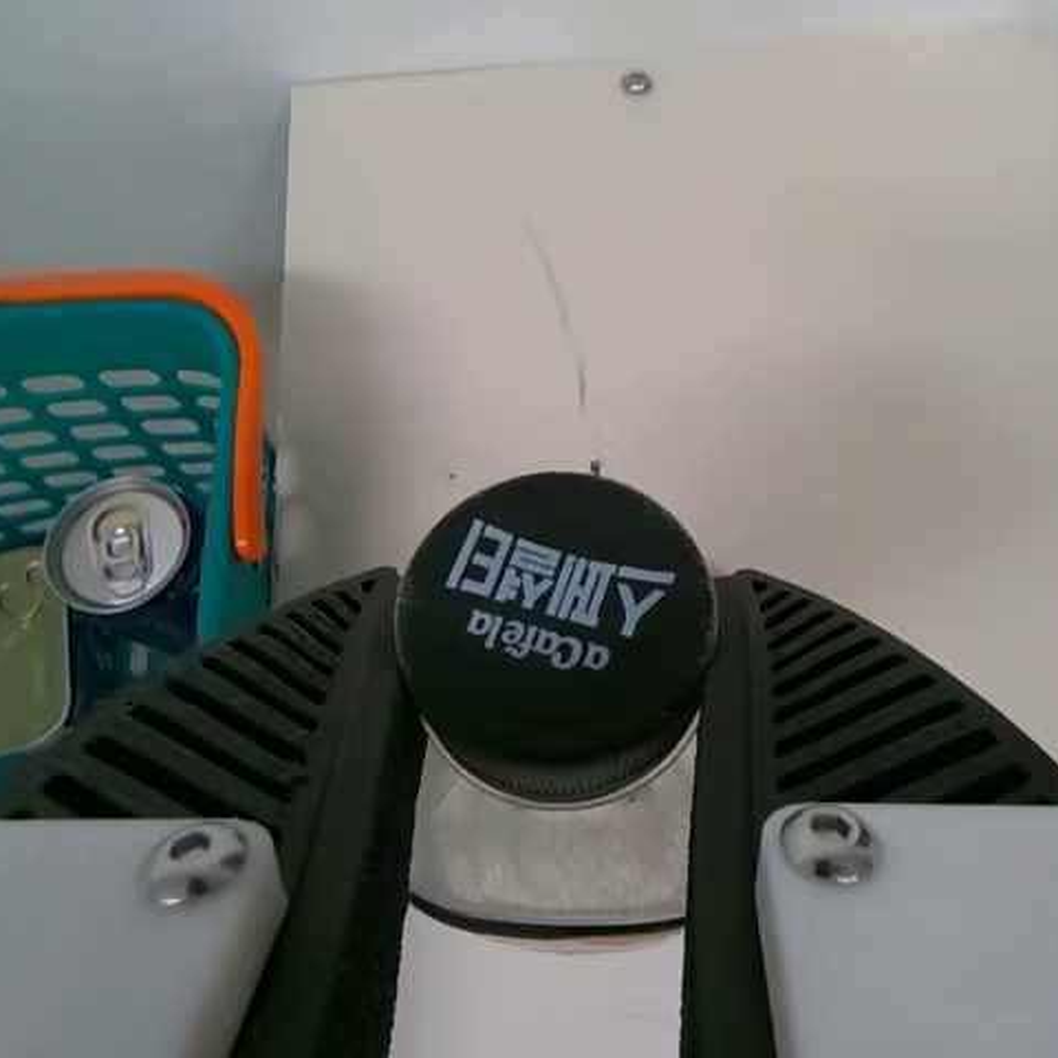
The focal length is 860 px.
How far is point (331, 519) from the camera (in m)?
0.342
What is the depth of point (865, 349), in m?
0.371
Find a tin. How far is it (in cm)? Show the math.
Pixel: (12, 682)
Endpoints: (9, 552), (9, 752)
Apparent span = 752 − 552 = 200 px
True span ≈ 10.0 cm
Distance from the camera = focal length × true span ÷ apparent span = 860 × 10.0 ÷ 200 = 43.0 cm
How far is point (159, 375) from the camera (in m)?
0.365
